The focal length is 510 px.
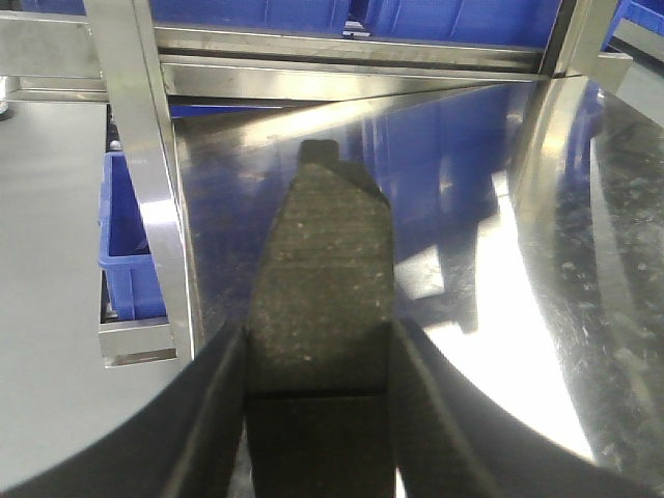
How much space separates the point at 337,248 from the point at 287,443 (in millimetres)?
44

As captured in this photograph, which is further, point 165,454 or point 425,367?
point 425,367

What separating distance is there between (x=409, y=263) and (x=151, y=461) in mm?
401

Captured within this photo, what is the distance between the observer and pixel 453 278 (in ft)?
1.439

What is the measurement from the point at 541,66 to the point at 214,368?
0.828m

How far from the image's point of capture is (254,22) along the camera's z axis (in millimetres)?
729

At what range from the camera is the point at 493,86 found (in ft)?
2.475

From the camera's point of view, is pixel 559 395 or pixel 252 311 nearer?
pixel 252 311

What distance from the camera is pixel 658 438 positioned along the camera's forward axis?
0.335 metres

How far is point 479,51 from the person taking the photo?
75.4 cm

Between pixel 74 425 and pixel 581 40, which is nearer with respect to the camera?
pixel 581 40

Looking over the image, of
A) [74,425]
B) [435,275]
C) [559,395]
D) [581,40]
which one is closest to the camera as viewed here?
[559,395]

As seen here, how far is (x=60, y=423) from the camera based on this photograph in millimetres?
1155

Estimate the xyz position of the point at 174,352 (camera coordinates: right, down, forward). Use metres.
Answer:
(-0.271, 0.236, 0.971)

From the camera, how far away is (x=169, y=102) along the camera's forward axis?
64.1cm

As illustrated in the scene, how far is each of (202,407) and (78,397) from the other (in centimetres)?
129.2

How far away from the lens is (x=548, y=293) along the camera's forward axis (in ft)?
1.412

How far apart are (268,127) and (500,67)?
0.383m

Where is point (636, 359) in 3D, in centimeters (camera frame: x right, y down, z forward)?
(23.6, 9.8, 38.2)

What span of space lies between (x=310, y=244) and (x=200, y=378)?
39mm

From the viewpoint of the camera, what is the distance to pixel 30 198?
6.290ft

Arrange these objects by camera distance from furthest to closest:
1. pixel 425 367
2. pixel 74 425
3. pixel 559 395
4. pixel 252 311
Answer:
1. pixel 74 425
2. pixel 559 395
3. pixel 252 311
4. pixel 425 367

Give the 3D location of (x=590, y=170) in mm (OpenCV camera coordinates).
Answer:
(309, -64, 584)
